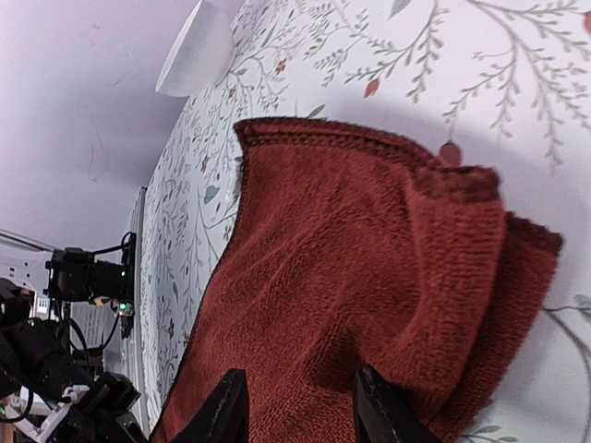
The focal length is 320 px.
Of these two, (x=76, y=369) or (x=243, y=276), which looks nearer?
(x=243, y=276)

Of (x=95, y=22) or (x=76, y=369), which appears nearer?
(x=76, y=369)

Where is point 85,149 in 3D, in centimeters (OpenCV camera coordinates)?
(-42.4, -13.8, 52.3)

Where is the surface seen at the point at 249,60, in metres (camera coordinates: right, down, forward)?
(-0.045, -0.152, 0.274)

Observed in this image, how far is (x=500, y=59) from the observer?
84 mm

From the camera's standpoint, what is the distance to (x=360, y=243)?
113 mm

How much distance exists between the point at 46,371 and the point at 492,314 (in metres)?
0.327

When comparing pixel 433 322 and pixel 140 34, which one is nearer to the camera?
pixel 433 322

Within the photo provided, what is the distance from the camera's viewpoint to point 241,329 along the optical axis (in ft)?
0.509

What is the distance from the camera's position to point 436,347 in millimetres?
72

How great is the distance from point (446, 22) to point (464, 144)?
2.35 inches

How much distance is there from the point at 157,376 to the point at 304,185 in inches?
11.01

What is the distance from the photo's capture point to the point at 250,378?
13.9 centimetres

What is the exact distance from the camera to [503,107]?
0.082 meters

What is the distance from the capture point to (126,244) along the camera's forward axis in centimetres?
51.5

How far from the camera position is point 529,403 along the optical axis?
5.7 cm

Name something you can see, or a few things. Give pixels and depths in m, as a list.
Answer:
- towel (332,250): 0.123 m

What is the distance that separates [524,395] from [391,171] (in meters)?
0.084
